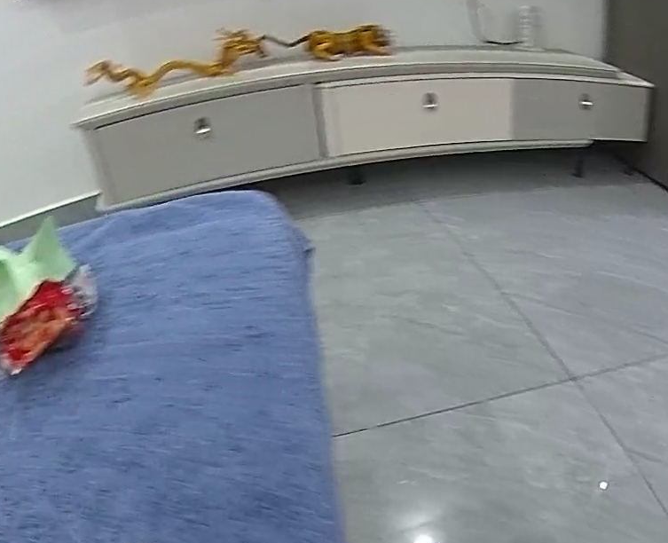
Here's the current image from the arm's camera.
how far away is the spot at 537,488 from the camera in this shot
A. 73.5 cm
B. 131.9 cm
A
How far is the spot at 263,74 from me, looking through this camera?
A. 70.8 cm
B. 17.0 cm
C. 34.7 cm
D. 144.5 cm
D
Where along the depth axis is the spot at 611,261, counting from the camera?
A. 129.6 cm
B. 197.0 cm
A
Hey, which is nearer the camera, the spot at 537,441 or the spot at 238,148?
A. the spot at 537,441
B. the spot at 238,148
A
What depth does the camera see the spot at 436,408 at?
A. 42.5 cm
B. 89.1 cm
B
Please tell me the depth of the spot at 534,313 as seen from the camera.
A. 110.9 cm
B. 61.5 cm
A
